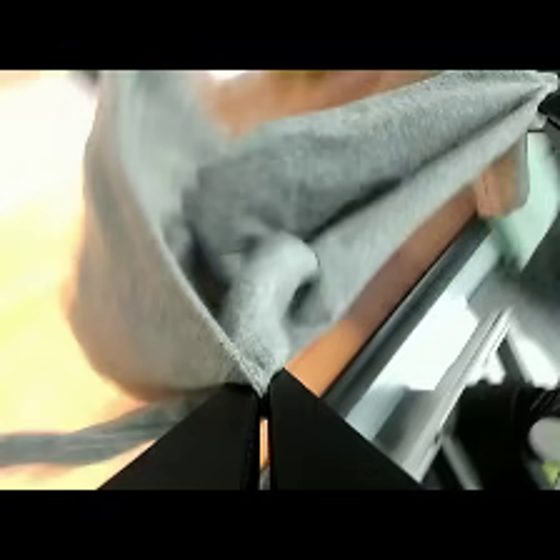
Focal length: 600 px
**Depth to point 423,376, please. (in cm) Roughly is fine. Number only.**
72

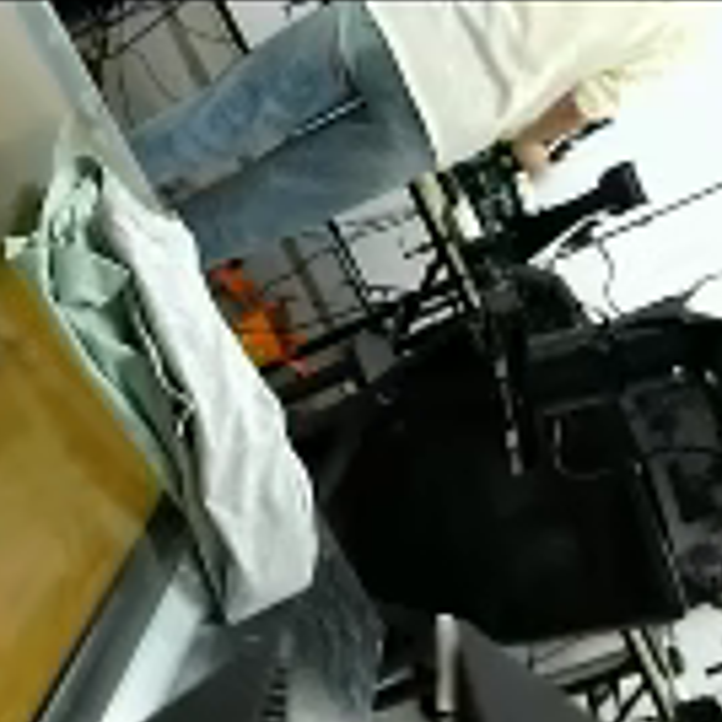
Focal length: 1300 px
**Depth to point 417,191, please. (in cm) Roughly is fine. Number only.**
253

